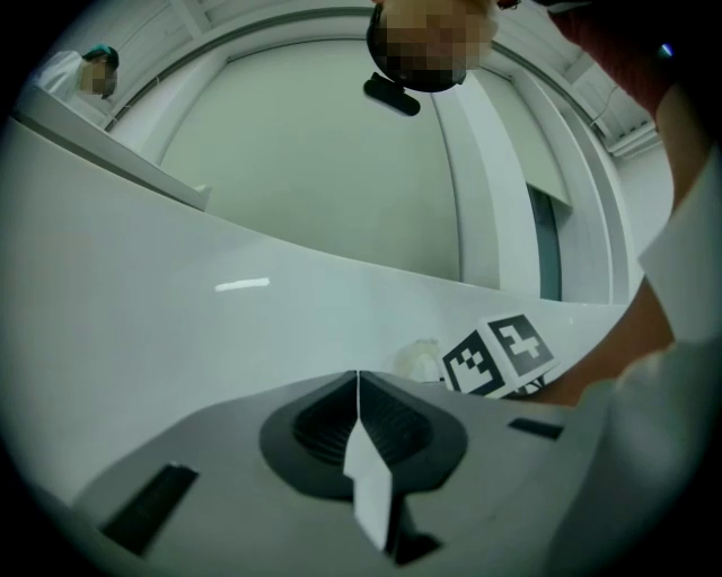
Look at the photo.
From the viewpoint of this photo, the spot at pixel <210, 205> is 22.5 inches away.
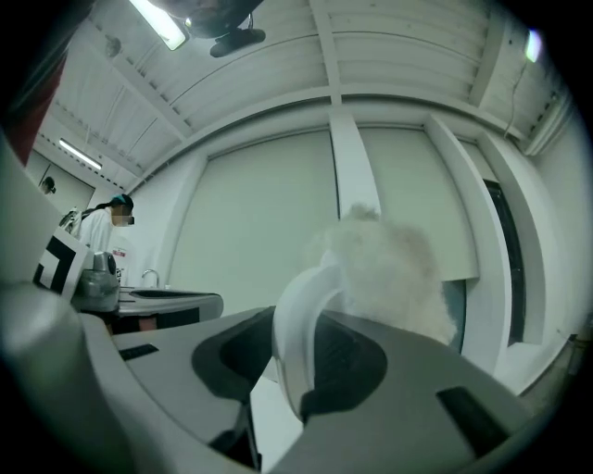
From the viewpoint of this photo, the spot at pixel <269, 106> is 41.3 inches away.
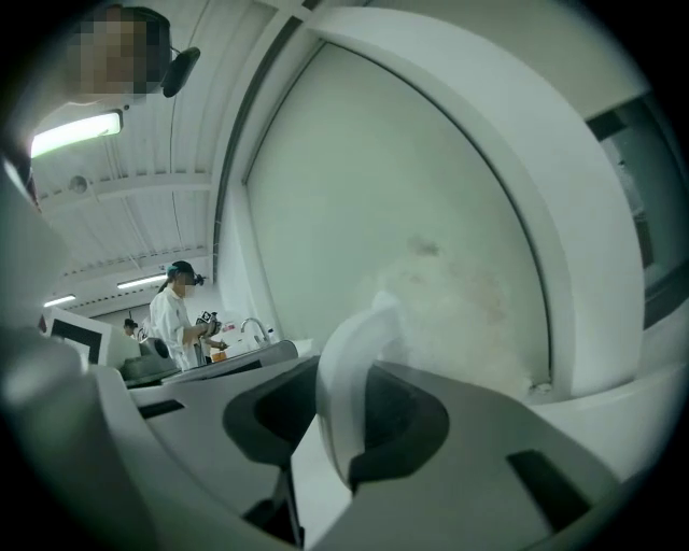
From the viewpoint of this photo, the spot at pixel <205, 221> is 78.9 inches away.
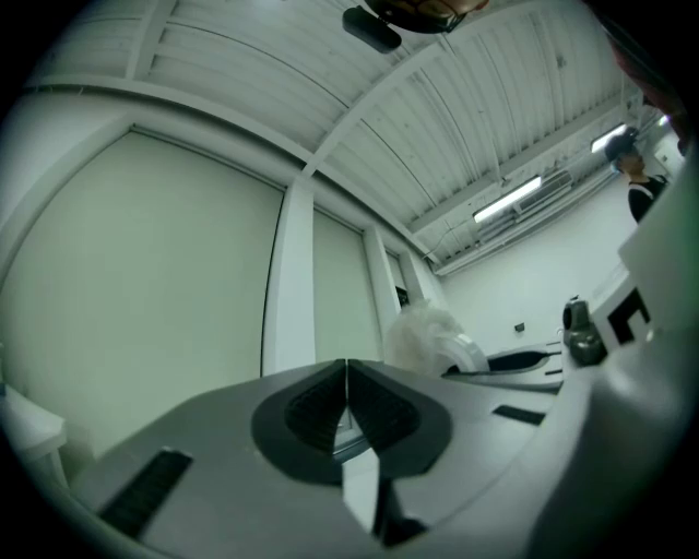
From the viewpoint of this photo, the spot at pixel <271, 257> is 41.0 inches away.
